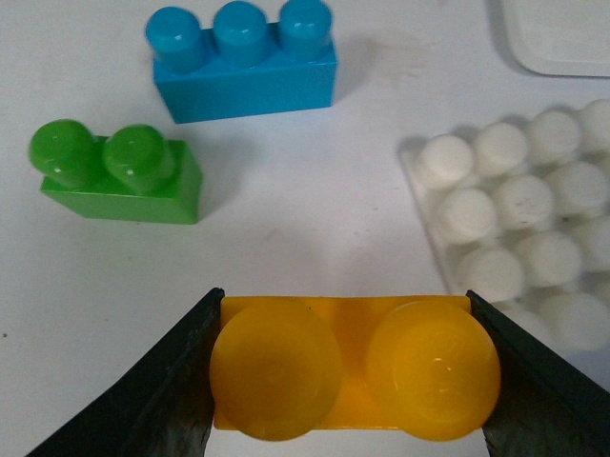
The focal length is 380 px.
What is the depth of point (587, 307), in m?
0.18
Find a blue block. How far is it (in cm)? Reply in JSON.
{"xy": [276, 67], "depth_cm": 19.1}
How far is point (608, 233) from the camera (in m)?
0.19
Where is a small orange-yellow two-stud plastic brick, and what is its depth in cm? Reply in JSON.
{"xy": [301, 364], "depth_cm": 7.1}
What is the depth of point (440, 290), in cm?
20.3
